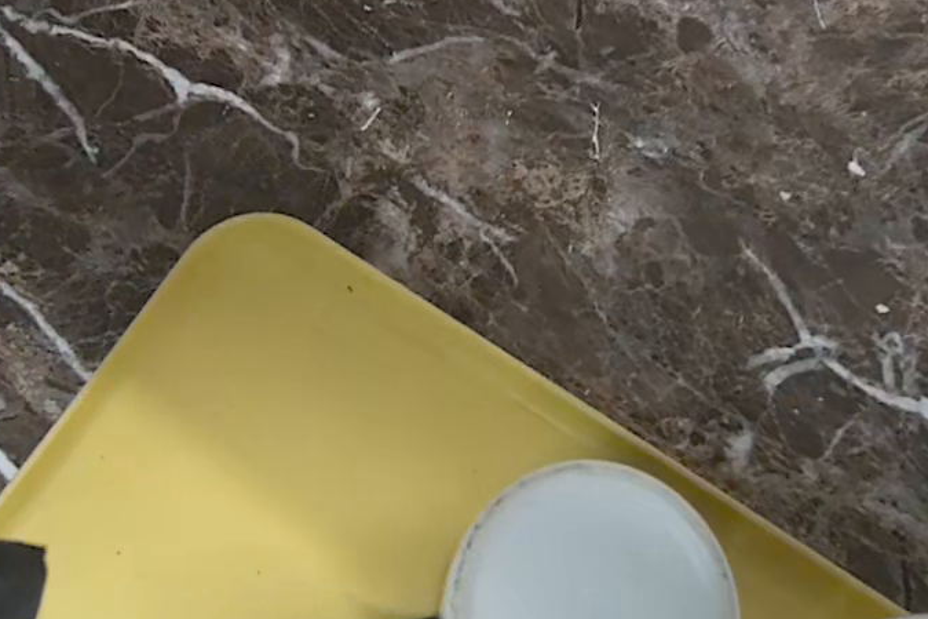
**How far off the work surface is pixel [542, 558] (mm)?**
Measured up from the work surface, pixel [542, 558] is at 105 mm.

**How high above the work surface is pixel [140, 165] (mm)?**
Pixel [140, 165] is 0 mm above the work surface.

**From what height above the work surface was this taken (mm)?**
The camera is 328 mm above the work surface.

